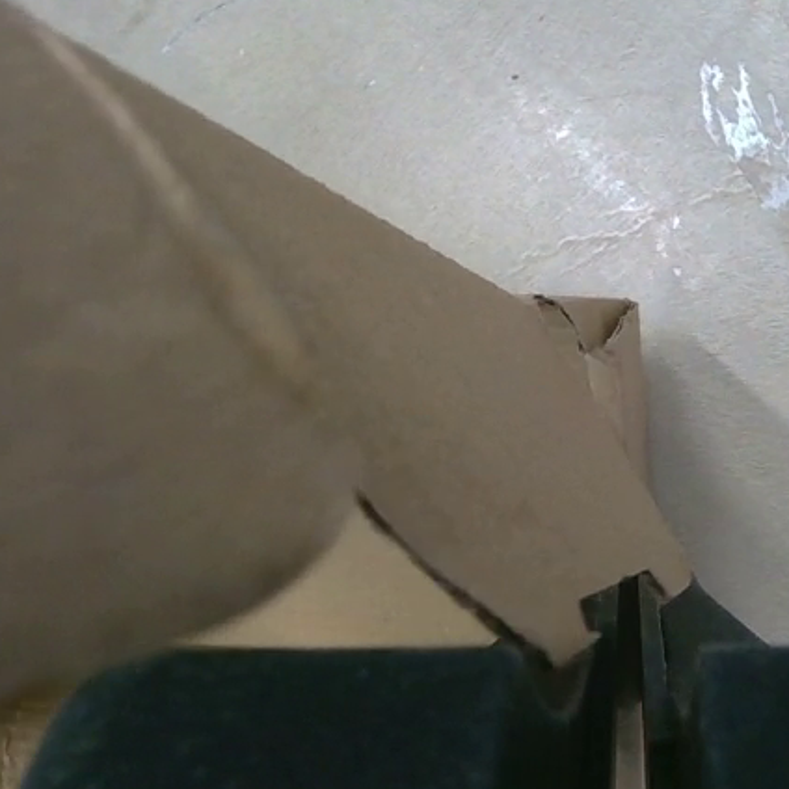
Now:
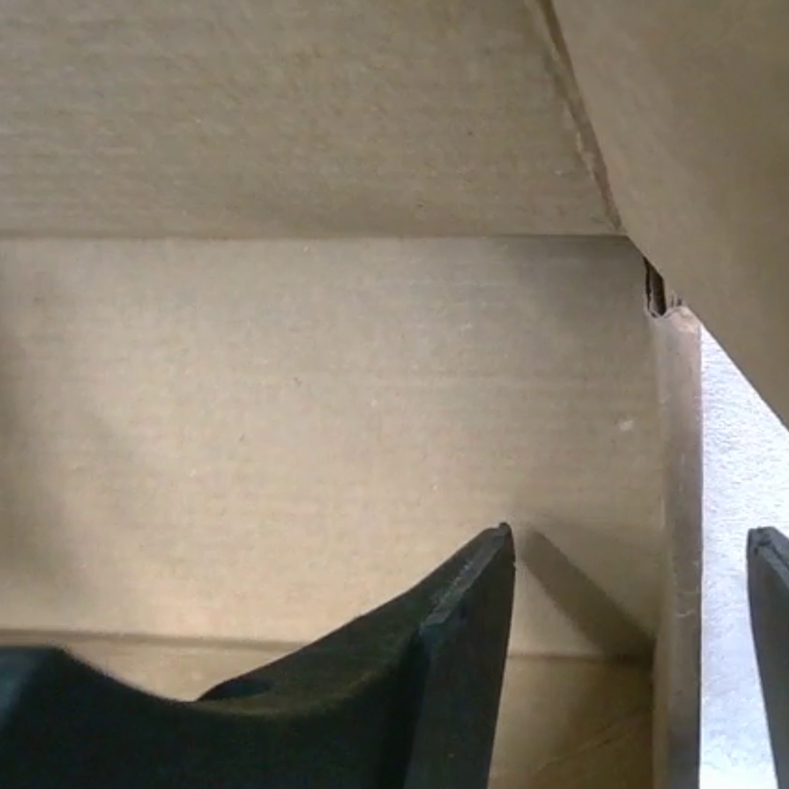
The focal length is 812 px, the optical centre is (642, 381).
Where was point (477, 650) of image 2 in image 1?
on the gripper
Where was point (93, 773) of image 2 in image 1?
on the gripper
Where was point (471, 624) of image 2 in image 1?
on the gripper
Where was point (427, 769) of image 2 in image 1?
on the gripper
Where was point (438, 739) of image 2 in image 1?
on the gripper
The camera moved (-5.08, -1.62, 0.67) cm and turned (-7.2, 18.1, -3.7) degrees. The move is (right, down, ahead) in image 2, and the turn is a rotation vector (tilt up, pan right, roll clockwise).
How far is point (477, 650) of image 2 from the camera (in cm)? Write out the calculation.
Match in image 1: it moves with the camera, so can't triangulate
Depth ≈ 11.0 cm
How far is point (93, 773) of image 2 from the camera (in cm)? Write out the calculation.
Match in image 1: it moves with the camera, so can't triangulate
Depth ≈ 3.9 cm
